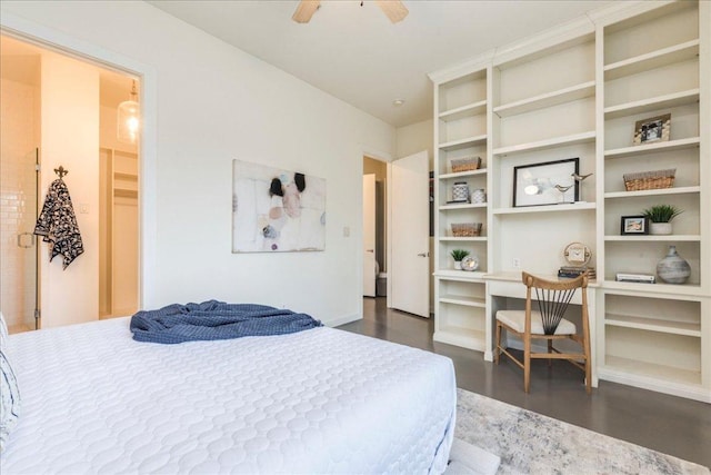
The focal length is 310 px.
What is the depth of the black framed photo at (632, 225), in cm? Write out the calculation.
Edges: (620, 225), (648, 225)
True size ≈ 22.2 cm
Apparent size = 648 − 620 = 28 px
Depth = focal length × true size ÷ apparent size = 310 × 22.2 ÷ 28 = 245.8 cm
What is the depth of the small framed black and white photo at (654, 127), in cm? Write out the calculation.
Edges: (633, 132), (670, 126)
True size ≈ 28.3 cm
Apparent size = √((670 − 633)² + (132 − 126)²) = 37 px
Depth = focal length × true size ÷ apparent size = 310 × 28.3 ÷ 37 = 237.1 cm
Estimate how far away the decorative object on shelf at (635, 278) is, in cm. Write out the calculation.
Edges: (615, 277), (656, 279)
True size ≈ 31.2 cm
Apparent size = √((656 − 615)² + (279 − 277)²) = 41 px
Depth = focal length × true size ÷ apparent size = 310 × 31.2 ÷ 41 = 235.9 cm
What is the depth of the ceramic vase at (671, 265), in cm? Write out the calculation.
Edges: (673, 245), (673, 284)
True size ≈ 27.9 cm
Apparent size = 284 − 245 = 39 px
Depth = focal length × true size ÷ apparent size = 310 × 27.9 ÷ 39 = 221.8 cm
